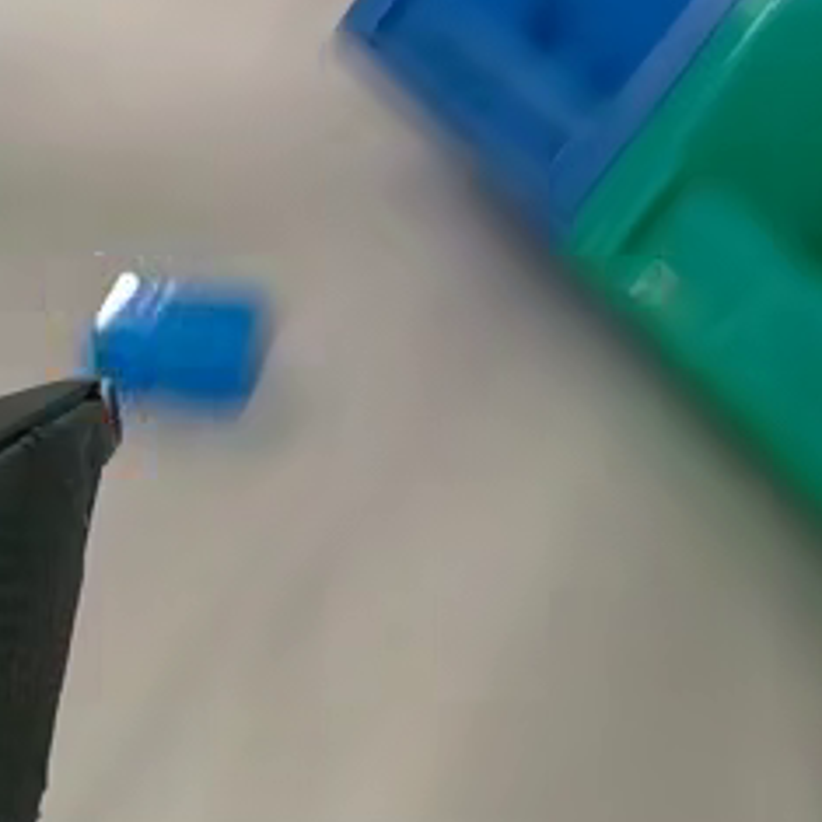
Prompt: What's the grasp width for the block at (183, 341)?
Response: 3.3 centimetres

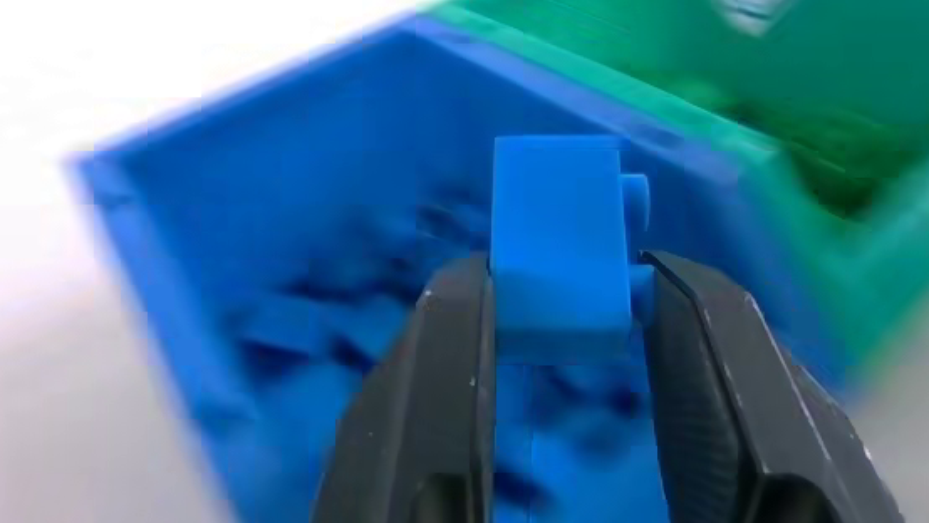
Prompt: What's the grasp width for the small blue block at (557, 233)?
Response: 1.9 centimetres

